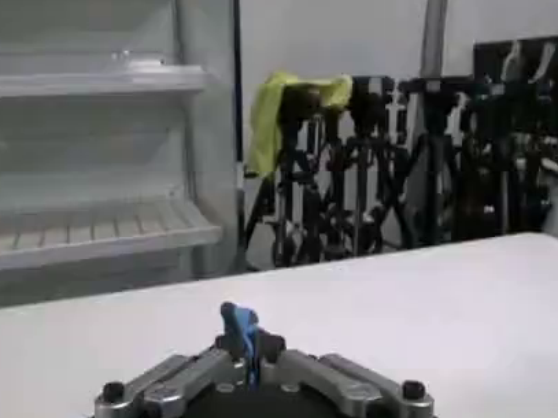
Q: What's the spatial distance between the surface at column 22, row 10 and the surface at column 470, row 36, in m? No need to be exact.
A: 1.7 m.
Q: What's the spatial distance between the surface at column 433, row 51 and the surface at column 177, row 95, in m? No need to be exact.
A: 1.1 m.
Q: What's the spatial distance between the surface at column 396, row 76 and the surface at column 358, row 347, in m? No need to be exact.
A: 1.6 m.
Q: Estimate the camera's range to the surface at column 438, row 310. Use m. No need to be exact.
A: 0.6 m.
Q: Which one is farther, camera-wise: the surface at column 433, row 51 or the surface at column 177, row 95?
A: The surface at column 433, row 51.
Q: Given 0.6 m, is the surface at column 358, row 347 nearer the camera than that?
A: Yes.
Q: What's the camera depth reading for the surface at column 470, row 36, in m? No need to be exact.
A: 2.0 m.
